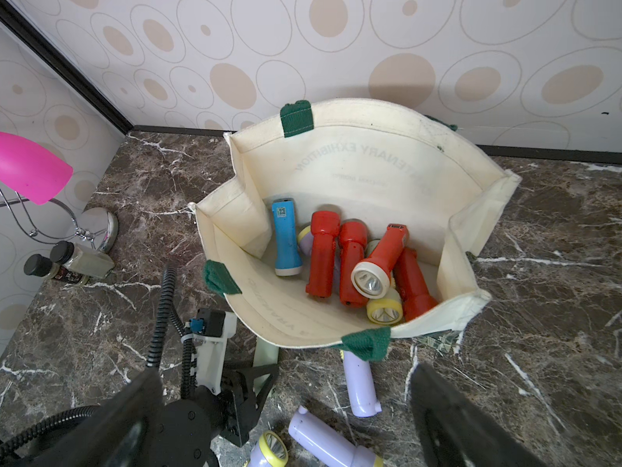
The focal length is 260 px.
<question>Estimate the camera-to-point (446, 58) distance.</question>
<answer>about 40.6 cm</answer>
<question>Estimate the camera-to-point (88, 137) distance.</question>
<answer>about 66.5 cm</answer>
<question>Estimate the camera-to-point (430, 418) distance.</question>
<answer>about 8.9 cm</answer>
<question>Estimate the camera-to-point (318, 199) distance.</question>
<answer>about 43.0 cm</answer>
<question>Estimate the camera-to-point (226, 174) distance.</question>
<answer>about 58.2 cm</answer>
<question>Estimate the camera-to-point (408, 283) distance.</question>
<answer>about 37.6 cm</answer>
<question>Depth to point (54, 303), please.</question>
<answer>about 53.8 cm</answer>
